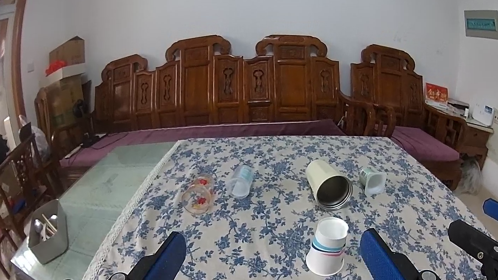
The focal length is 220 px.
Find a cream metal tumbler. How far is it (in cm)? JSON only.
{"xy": [329, 184], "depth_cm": 50.8}
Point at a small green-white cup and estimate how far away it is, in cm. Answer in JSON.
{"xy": [371, 181], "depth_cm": 54.1}
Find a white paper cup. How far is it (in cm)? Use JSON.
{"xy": [327, 246], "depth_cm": 31.4}
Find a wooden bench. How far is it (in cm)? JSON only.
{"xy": [267, 90], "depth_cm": 149.2}
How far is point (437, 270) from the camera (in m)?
0.307
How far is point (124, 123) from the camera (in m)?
1.492
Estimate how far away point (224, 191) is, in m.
0.574
